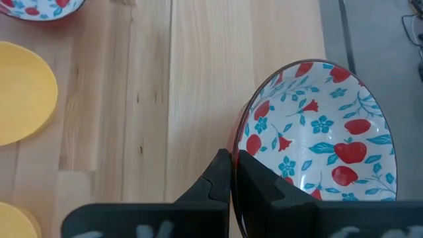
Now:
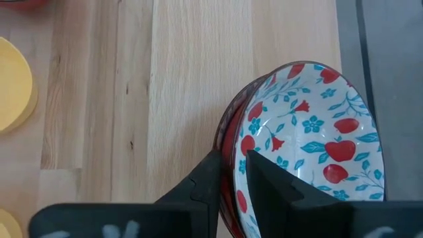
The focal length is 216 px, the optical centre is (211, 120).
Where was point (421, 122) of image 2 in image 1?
[408, 133]
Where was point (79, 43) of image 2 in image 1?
[95, 57]
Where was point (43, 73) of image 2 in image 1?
[62, 84]
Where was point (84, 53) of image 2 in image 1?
[99, 66]
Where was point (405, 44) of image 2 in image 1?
[388, 59]
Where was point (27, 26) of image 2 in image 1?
[50, 42]
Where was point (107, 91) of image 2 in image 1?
[119, 100]
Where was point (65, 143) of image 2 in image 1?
[81, 147]
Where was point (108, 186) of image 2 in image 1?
[120, 188]
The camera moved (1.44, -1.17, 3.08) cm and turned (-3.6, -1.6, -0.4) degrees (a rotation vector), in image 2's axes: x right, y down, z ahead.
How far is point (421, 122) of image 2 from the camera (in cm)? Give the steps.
Same point in image 1: (408, 133)
Lens distortion: small
Without the rotation = (408, 133) rotated by (3.6, 1.6, 0.4) degrees = (419, 121)
Parallax in x = 419 - 421 = -2 px, too small to triangulate
Depth by eye ≈ 180.5 cm
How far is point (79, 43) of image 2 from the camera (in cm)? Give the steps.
Same point in image 1: (95, 57)
Lens distortion: small
Without the rotation = (95, 57) rotated by (3.6, 1.6, 0.4) degrees = (101, 42)
Parallax in x = 101 - 79 = 22 px
Pixels from centre = 101 - 211 = -110 px
Depth = (focal length * move right - pixels from centre * move ahead) / parallax = (216 * 1.44 - (-110) * 3.08) / 22 = (311.04 - (-338.8)) / 22 = 649.84 / 22 = 29.5 cm
